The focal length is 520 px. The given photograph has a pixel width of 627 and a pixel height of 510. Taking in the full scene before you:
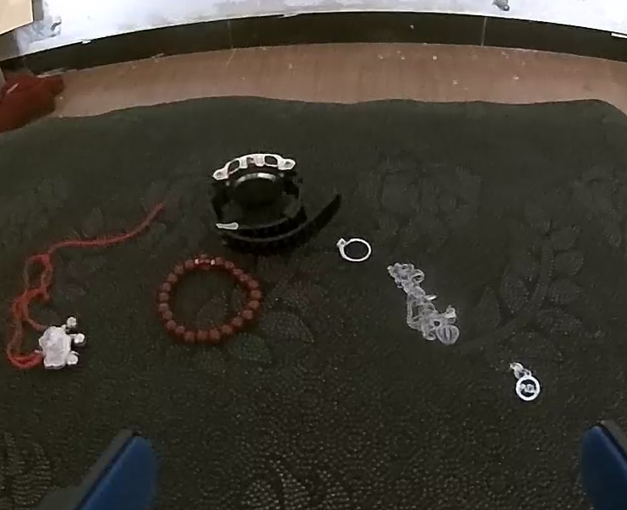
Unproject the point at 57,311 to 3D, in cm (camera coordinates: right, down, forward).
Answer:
(-17.3, 3.5, 31.7)

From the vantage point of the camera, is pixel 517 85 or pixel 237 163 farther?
pixel 517 85

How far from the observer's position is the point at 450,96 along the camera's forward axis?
1.287 meters

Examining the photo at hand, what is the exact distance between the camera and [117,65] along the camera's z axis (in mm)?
1604

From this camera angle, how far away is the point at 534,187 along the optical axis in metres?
0.364

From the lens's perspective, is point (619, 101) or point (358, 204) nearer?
point (358, 204)

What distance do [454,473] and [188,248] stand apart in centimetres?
22.2

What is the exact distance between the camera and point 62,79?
1.513 metres

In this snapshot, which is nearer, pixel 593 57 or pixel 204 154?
pixel 204 154

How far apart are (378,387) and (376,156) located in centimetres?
19.9

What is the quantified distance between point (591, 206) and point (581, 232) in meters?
0.033

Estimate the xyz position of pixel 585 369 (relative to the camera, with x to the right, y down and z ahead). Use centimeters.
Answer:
(15.1, 6.3, 25.6)

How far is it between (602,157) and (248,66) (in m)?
1.268

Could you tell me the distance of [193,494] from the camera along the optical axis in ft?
0.756

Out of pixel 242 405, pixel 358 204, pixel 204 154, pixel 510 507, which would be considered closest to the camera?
pixel 510 507

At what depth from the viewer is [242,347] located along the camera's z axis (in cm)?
28.8

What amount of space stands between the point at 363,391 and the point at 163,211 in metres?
0.206

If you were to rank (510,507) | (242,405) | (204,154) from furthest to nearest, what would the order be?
(204,154), (242,405), (510,507)

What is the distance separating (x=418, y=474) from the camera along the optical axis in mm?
229

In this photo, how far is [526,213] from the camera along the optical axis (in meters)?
0.344

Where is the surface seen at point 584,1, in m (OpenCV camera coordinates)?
(0.818, -0.814, 1.316)

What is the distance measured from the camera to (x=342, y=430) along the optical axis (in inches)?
9.81

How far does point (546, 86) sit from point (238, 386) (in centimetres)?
137.6
